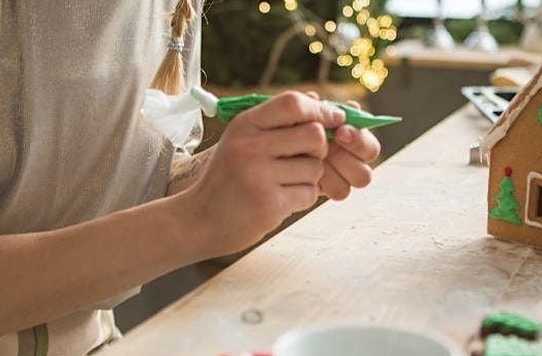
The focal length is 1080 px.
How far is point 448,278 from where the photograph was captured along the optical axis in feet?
3.52

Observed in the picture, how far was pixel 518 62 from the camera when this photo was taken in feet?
8.02

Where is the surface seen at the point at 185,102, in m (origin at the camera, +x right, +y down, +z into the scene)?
(-0.10, -0.08, 1.22)

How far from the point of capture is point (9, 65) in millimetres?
1156

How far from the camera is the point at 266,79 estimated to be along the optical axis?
9.92ft

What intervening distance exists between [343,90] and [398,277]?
6.40ft

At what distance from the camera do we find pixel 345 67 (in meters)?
3.11

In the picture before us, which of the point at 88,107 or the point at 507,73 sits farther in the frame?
the point at 507,73

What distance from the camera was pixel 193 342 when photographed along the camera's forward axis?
90 centimetres

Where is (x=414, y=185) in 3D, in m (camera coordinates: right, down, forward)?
(0.20, 0.01, 1.47)

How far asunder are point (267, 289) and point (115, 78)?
1.25ft

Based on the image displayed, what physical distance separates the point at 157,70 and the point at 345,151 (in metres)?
0.41

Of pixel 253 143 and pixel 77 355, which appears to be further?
pixel 77 355

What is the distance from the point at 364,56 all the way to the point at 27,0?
199 centimetres

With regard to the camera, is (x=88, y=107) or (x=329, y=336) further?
(x=88, y=107)

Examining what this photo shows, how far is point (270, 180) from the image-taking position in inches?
38.9

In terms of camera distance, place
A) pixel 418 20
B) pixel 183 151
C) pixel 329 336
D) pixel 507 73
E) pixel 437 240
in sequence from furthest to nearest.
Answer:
pixel 418 20 → pixel 507 73 → pixel 183 151 → pixel 437 240 → pixel 329 336

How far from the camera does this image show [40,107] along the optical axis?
119 centimetres

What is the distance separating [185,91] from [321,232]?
0.30 m

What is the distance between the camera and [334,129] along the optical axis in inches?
41.3

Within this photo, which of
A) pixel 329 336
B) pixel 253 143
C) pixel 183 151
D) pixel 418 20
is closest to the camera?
pixel 329 336

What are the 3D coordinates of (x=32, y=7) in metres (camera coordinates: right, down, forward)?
(-0.26, -0.18, 1.16)

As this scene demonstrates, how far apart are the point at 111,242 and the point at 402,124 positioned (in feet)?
6.45
